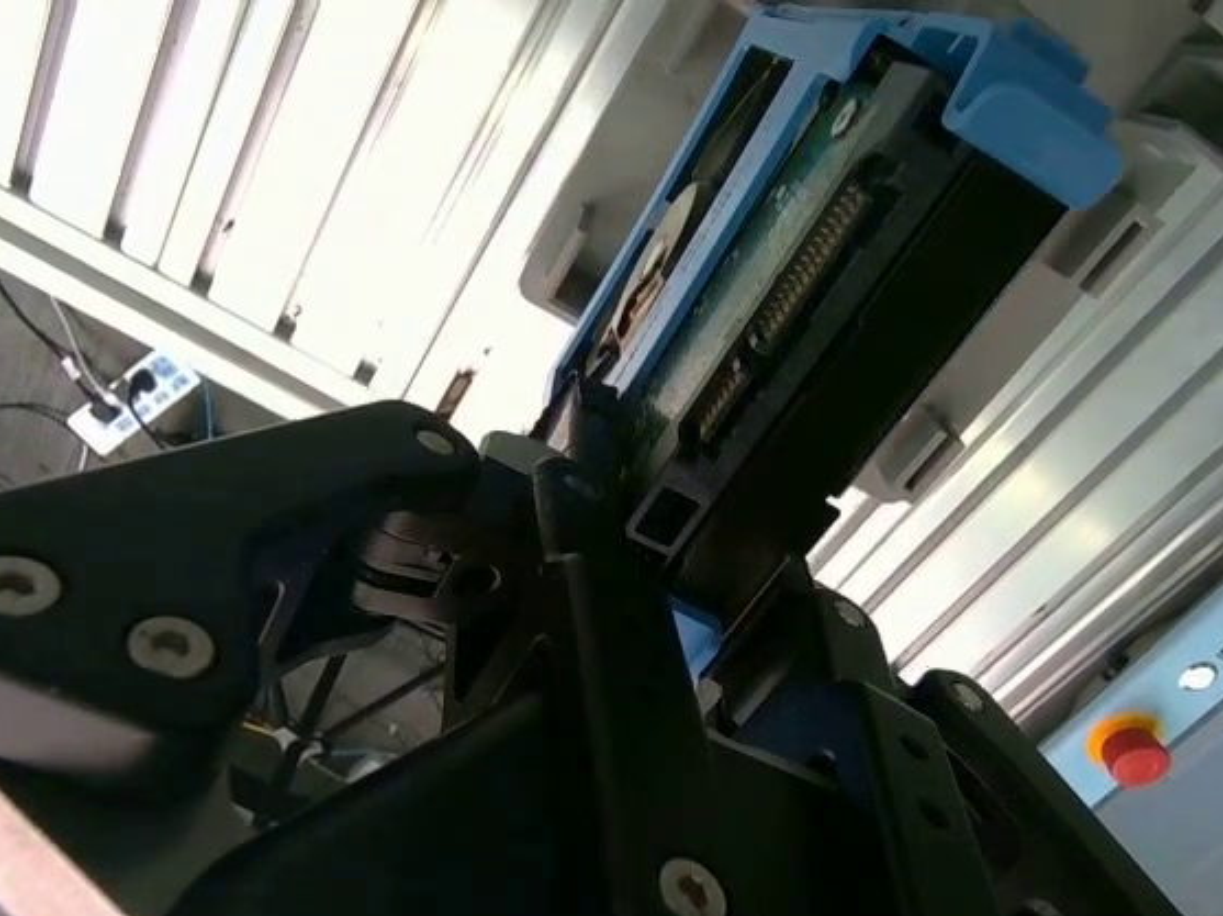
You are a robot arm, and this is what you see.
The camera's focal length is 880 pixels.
Query: Tell me if the red stop button at <1136, 758> would slide into a 0.04 metres opening without touching the sides.
Result: yes
Query: Tell me the distance from the viewpoint to the red stop button at <1136, 758>. Measure in meters. Leave out the unit.
Result: 0.43
